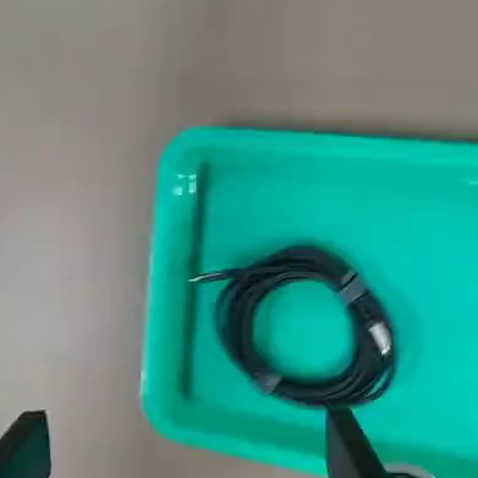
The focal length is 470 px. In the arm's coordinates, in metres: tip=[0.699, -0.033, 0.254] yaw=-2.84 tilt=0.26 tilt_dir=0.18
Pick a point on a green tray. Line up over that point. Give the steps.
Green tray: at (466, 305)
Going straight down, the gripper lands at: (283, 287)
Offset right in the picture ≈ 0.139 m
Offset up in the picture ≈ -0.011 m
Picture right, in the arm's axes = (cos(yaw), sin(yaw)) = (cos(-2.84), sin(-2.84)) = (-0.955, -0.297)
Picture up, in the arm's axes = (-sin(yaw), cos(yaw)) = (0.297, -0.955)
Move = offset right × picture right + offset up × picture up = 0.139 × (-0.955, -0.297) + (-0.011) × (0.297, -0.955) = (-0.136, -0.031) m
New position = tip + move = (0.699, -0.033) + (-0.136, -0.031) = (0.563, -0.064) m
Length of the move = √((-0.136)² + (-0.031)²) = 0.139 m
Lined up already (within 0.02 m)? 0.139 ≥ 0.02, so no
